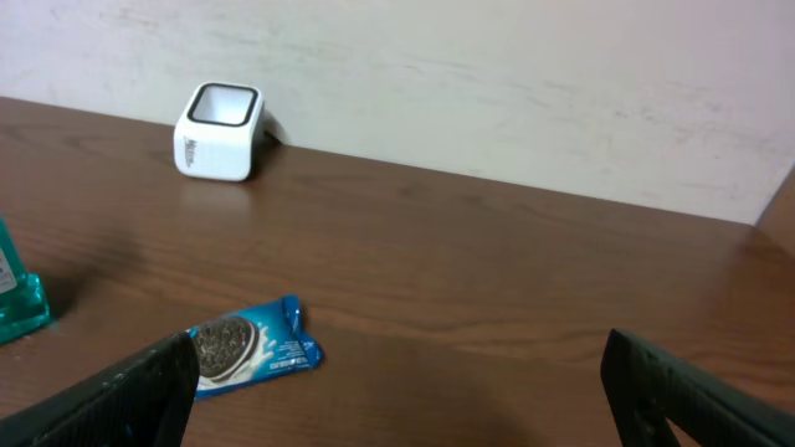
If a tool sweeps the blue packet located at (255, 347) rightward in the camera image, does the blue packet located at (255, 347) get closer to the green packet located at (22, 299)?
no

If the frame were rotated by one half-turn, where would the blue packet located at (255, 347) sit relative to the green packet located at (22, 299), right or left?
left

